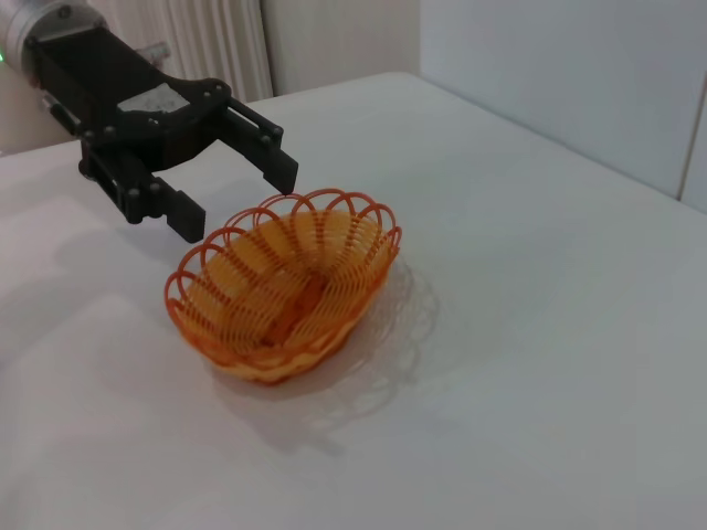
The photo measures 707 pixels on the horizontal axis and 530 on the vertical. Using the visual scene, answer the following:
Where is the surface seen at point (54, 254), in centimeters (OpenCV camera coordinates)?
(-24.6, -1.0, 54.2)

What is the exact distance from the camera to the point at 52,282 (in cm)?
50.6

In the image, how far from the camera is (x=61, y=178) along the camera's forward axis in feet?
2.19

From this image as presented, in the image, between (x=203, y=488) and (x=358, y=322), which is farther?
(x=358, y=322)

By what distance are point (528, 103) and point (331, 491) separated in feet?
1.60

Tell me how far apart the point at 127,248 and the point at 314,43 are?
1.27 metres

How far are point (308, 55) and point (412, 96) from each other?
1.03 metres

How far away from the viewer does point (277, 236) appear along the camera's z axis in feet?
1.56

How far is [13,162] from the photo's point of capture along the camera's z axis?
71.1 cm

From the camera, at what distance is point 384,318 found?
0.44m

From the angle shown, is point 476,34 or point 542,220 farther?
point 476,34

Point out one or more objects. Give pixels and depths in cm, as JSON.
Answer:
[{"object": "basket", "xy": [282, 288], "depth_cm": 46.0}]

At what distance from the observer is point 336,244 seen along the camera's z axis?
0.47 m

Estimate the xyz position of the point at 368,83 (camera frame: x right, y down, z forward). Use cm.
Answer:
(1.0, -23.5, 86.0)

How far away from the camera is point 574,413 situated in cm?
36.2

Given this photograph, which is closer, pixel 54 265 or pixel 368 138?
pixel 54 265

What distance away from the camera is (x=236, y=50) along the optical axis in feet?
7.04

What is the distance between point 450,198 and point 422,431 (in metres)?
0.27
